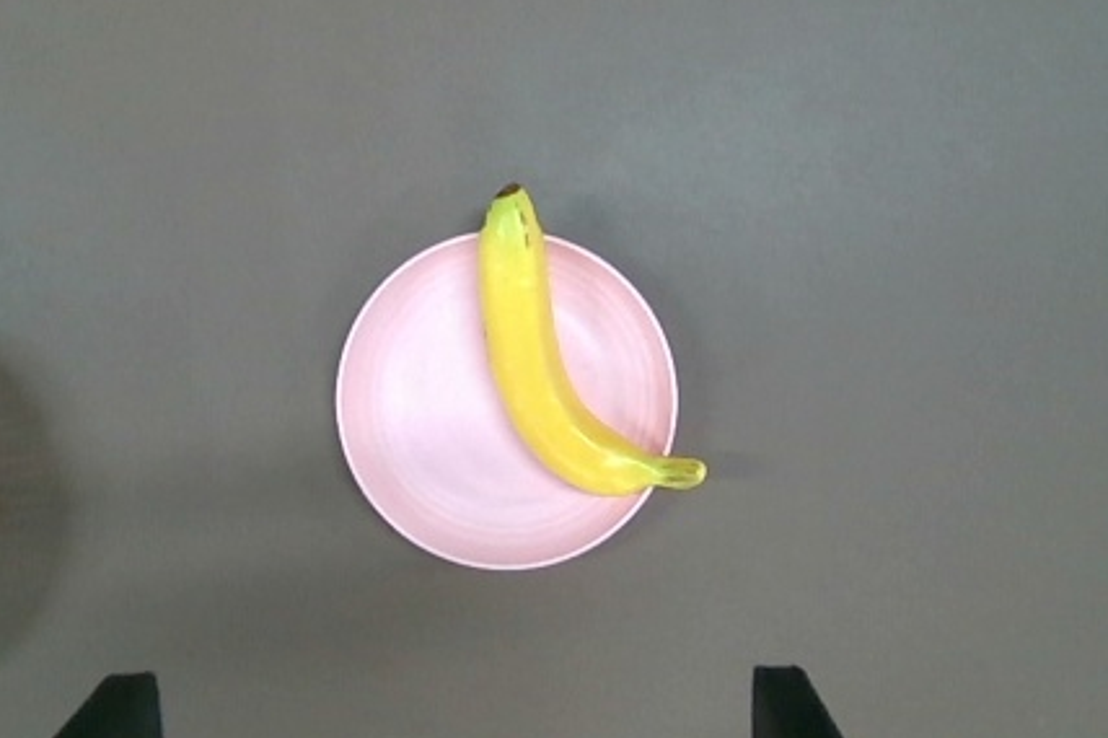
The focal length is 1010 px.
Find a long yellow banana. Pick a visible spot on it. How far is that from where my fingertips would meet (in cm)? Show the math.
Where the fingertips would meet: at (458, 687), depth: about 16.4 cm
Long yellow banana: at (583, 449), depth: about 57.7 cm
Ahead = object depth - fingertip depth = 57.7 - 16.4 = 41.3 cm
Right of the fingertips: about 4.5 cm
Down from the fingertips: about 1.3 cm
Distance = sqrt(ahead^2 + right^2 + down^2) = sqrt(41.3^2 + 4.5^2 + 1.3^2) = 41.6 cm
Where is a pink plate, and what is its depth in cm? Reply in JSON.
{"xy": [433, 449], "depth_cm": 60.2}
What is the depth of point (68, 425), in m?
0.613
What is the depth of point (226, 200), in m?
0.605
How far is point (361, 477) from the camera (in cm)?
58.1
